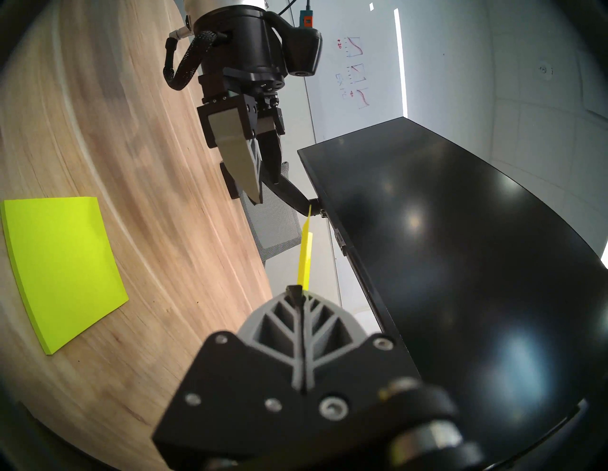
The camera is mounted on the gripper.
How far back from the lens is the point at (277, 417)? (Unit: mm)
roughly 48 mm
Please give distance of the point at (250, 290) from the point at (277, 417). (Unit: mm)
roughly 526 mm
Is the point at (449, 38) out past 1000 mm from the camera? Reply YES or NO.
YES
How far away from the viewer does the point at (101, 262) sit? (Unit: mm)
roughly 135 mm
